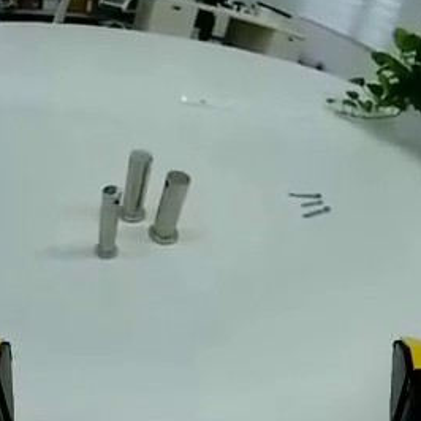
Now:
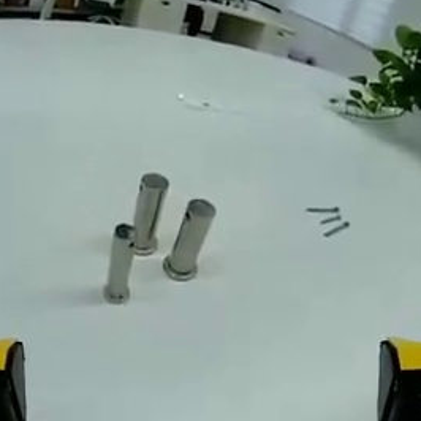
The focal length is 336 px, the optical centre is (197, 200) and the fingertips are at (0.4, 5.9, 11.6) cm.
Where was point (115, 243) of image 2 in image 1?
[103, 204]
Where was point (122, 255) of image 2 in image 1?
[109, 212]
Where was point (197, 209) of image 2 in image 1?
[175, 178]
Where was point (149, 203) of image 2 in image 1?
[136, 176]
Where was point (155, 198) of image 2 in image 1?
[141, 171]
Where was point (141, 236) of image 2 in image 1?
[130, 205]
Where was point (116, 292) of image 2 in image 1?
[105, 248]
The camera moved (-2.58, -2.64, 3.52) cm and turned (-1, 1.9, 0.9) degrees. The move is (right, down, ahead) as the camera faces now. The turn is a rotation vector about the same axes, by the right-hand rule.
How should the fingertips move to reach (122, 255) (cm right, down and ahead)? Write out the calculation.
In image 1: (109, 212)
Lens distortion: small
Without the rotation = (109, 212) rotated by (1, -1.9, -0.9) degrees = (97, 208)
Shift in y = 208 - 255 = -47 px
Pixels from centre = 208 - 200 = 8 px
Depth = (focal length · move down - pixels from centre · move ahead) / shift = (336 · (-2.64) - 8 · 3.52) / (-47) = (-887.04 - 28.16) / (-47) = -915.2 / (-47) = 19.5 cm
Right of the camera ≈ -4.5 cm
Down from the camera ≈ 3.3 cm
Offset = (right, down, depth) - fingertips = (-4.5, 3.3, 19.5) - (0.4, 5.9, 11.6) = (-4.9, -2.6, 7.9) cm
Between the fingers? no
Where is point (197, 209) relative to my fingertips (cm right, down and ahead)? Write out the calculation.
In image 1: (175, 178)
Lens distortion: small
Without the rotation = (175, 178) rotated by (1, -1.9, -0.9) degrees = (163, 172)
Shift in y = 172 - 209 = -37 px
Pixels from centre = 172 - 200 = -28 px
Depth = (focal length · move down - pixels from centre · move ahead) / shift = (336 · (-2.64) - (-28) · 3.52) / (-37) = (-887.04 - (-98.56)) / (-37) = -788.48 / (-37) = 21.3 cm
Right of the camera = (x - centre x) · depth / focal length = (197 - 197) · 21.3 / 336 = 0.0 cm
Down from the camera = (y - centre y) · depth / focal length = (209 - 200) · 21.3 / 336 = 0.6 cm
Offset = (right, down, depth) - fingertips = (0.0, 0.6, 21.3) - (0.4, 5.9, 11.6) = (-0.4, -5.3, 9.7) cm
Between the fingers? no
